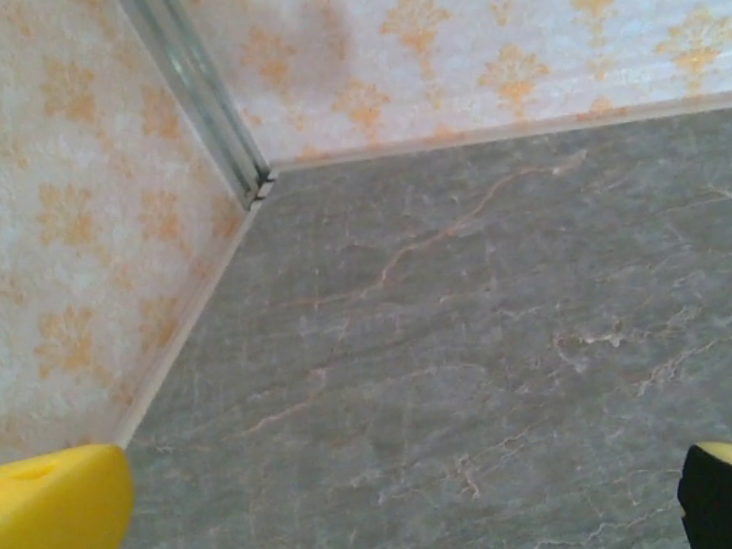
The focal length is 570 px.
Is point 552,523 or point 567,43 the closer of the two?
point 552,523

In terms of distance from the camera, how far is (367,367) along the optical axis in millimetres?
350

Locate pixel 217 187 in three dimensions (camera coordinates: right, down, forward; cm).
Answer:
(-15.3, -9.0, 59.1)

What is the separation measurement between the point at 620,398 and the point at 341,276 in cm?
21.2

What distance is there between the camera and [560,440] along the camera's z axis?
0.275 metres

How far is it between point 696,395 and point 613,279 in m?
0.087

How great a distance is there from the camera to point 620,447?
0.862 ft

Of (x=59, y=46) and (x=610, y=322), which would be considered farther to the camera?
(x=59, y=46)

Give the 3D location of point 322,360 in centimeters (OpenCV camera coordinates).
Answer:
(-2.7, 5.5, 36.7)

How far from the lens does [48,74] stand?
42.0 centimetres

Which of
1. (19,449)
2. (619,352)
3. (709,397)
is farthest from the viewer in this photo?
(19,449)

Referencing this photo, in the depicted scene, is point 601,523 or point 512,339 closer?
point 601,523

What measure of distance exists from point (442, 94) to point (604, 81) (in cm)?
13.8

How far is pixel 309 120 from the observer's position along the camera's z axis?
22.19 inches

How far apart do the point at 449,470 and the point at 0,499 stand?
238 mm

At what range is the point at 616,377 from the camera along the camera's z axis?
0.945ft

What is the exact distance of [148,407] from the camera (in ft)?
1.279

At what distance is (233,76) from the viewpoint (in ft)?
1.809

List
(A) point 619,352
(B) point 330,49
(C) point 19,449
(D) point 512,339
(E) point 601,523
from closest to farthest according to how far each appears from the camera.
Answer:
(E) point 601,523 → (A) point 619,352 → (D) point 512,339 → (C) point 19,449 → (B) point 330,49

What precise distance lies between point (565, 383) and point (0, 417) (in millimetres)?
353

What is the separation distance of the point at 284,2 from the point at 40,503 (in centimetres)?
48.7

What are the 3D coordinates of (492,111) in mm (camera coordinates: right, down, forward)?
(115, -148, 505)

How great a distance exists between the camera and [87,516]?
8.7cm
